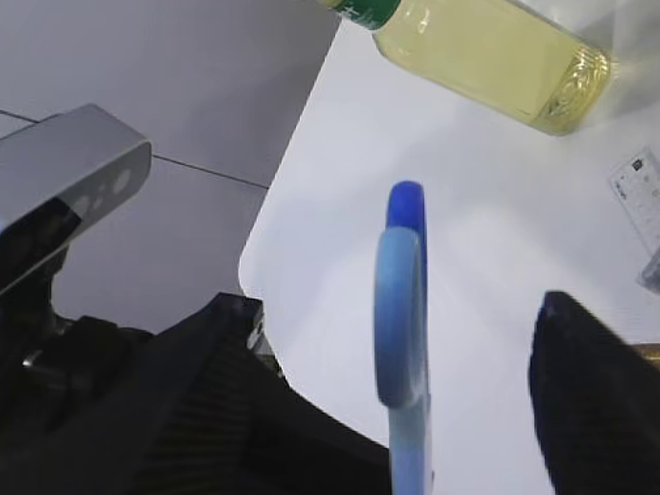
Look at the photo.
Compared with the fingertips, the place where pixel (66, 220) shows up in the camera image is higher.
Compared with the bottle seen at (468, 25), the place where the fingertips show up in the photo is lower.
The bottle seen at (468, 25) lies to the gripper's right.
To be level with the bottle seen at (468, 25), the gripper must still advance 9.7 in.
